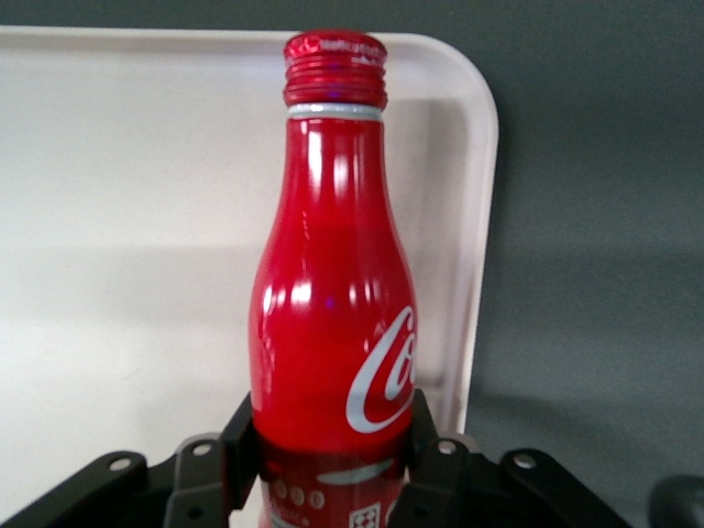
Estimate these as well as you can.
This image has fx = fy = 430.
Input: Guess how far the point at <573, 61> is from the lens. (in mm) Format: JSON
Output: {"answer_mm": 158}
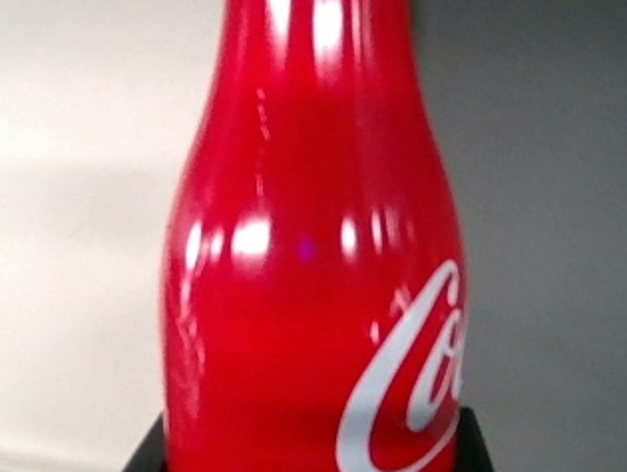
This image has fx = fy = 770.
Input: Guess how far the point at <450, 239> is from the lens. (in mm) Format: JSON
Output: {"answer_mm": 111}
